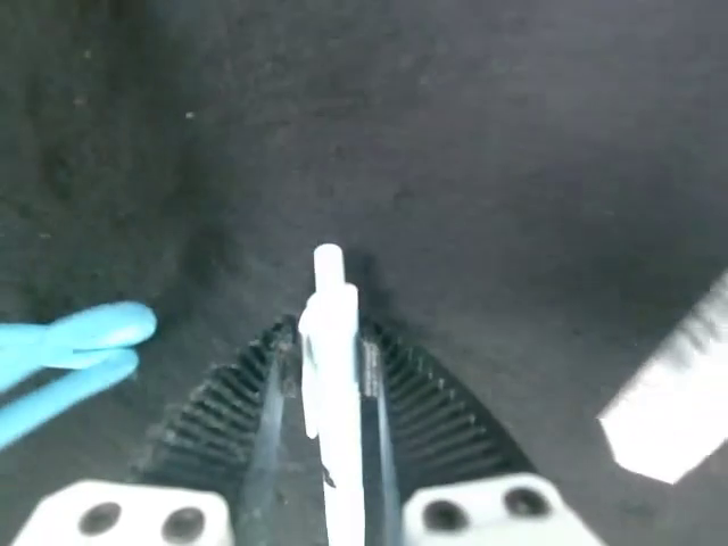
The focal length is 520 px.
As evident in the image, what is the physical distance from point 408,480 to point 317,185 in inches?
2.59

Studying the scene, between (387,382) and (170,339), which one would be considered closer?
(387,382)

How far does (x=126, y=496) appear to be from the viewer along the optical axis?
0.074 meters

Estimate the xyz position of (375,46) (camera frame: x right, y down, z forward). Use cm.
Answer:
(0.4, -4.4, 10.3)

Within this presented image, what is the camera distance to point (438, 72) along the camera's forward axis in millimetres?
105

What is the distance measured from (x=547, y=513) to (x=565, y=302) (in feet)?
0.215

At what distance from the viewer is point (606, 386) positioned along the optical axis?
140mm

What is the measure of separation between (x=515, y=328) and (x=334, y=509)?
0.229 feet

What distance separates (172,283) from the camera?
13.3 centimetres

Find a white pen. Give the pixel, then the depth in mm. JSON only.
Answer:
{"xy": [331, 342], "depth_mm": 119}

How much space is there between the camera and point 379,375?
110mm

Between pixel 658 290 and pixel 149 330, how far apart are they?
0.125 meters

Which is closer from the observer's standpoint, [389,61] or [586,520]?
[389,61]

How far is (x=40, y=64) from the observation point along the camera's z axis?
0.108 meters

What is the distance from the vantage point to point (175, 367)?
5.77 inches

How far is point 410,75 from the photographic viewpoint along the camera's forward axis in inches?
4.14

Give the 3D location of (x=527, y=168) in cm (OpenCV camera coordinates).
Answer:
(3.7, -2.2, 11.3)
